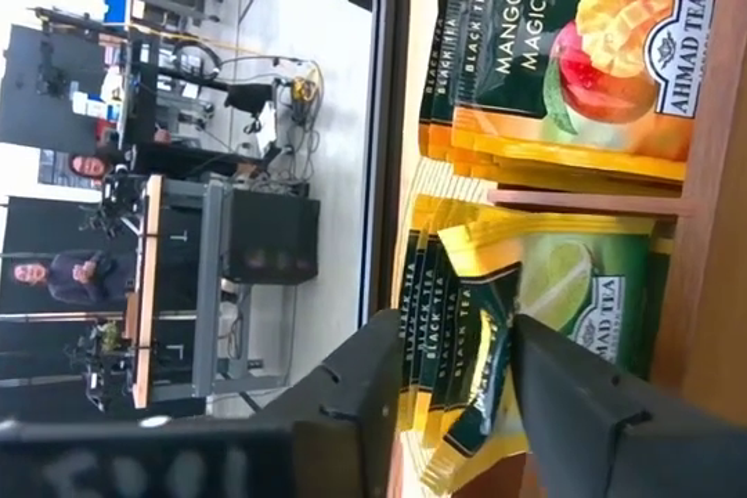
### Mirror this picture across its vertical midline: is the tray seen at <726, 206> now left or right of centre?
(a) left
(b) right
(a)

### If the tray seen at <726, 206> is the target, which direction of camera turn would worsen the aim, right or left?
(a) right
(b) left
(b)

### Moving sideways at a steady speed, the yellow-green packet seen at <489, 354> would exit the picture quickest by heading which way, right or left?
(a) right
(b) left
(a)

